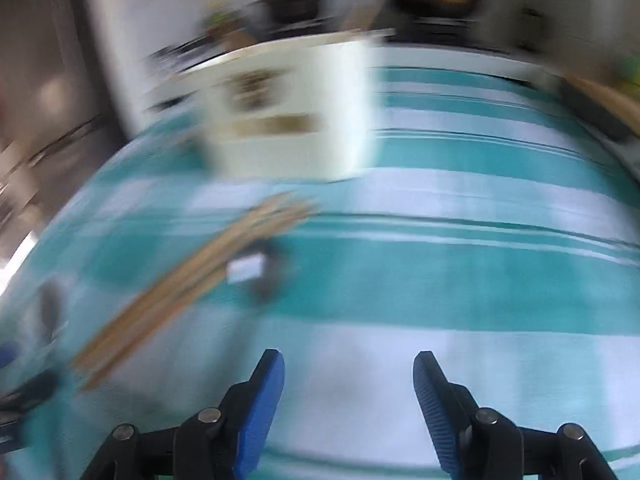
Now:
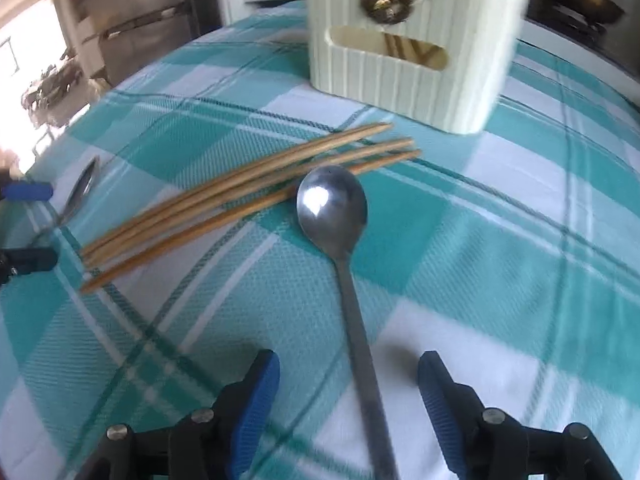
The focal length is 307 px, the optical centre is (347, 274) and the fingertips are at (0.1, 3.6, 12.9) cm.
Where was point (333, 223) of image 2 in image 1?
[265, 282]
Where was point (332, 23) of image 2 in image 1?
[222, 121]
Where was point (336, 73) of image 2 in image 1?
[238, 161]
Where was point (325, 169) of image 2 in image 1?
[249, 244]
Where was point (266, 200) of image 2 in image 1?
[210, 281]
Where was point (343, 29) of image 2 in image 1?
[232, 124]
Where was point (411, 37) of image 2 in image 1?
[286, 114]
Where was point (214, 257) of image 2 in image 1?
[184, 335]
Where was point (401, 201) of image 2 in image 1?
[315, 250]
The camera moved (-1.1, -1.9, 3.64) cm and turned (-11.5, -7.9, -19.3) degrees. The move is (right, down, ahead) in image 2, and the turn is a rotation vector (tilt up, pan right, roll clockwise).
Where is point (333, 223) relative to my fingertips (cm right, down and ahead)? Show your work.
Match in image 1: (265, 282)
Lens distortion: small
Without the rotation = (265, 282) rotated by (11.5, 7.9, 19.3) degrees = (319, 201)
Parallax in y = 201 - 223 = -22 px
Pixels from centre = 201 - 274 = -73 px
Depth = (focal length * move down - pixels from centre * move ahead) / parallax = (307 * (-1.9) - (-73) * 3.64) / (-22) = (-583.3 - (-265.72)) / (-22) = -317.58 / (-22) = 14.4 cm
Right of the camera = (x - centre x) * depth / focal length = (333 - 347) * 14.4 / 307 = -0.7 cm
Down from the camera = (y - centre y) * depth / focal length = (223 - 274) * 14.4 / 307 = -2.4 cm
Offset = (right, down, depth) - fingertips = (-0.7, -2.4, 14.4) - (0.1, 3.6, 12.9) = (-0.8, -6.0, 1.5) cm
Would closing now pinch that exact spot? no
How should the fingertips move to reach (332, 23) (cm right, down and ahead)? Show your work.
Match in image 1: (222, 121)
Lens distortion: too large to triangulate
Depth by eye: about 17.2 cm
Right of the camera: about -1.1 cm
Down from the camera: about -18.8 cm
Offset = (right, down, depth) - fingertips = (-1.1, -18.8, 17.2) - (0.1, 3.6, 12.9) = (-1.2, -22.4, 4.3) cm
Would closing now pinch that exact spot? no
